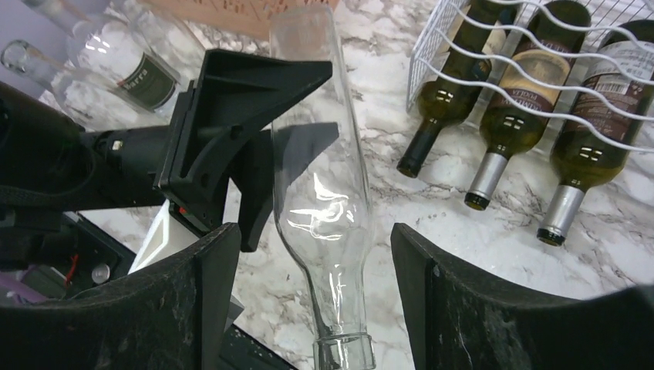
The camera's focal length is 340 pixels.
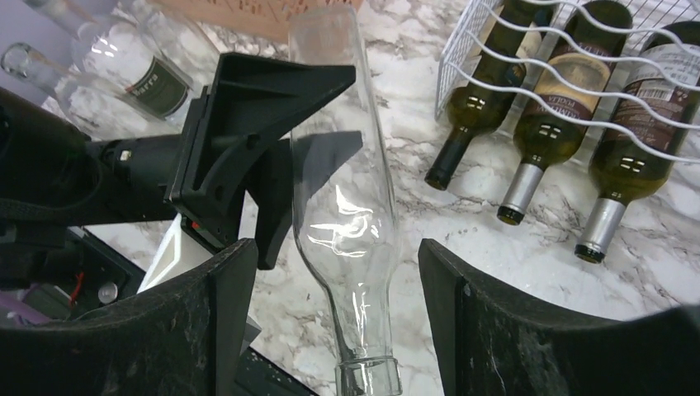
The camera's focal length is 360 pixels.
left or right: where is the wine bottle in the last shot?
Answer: Right
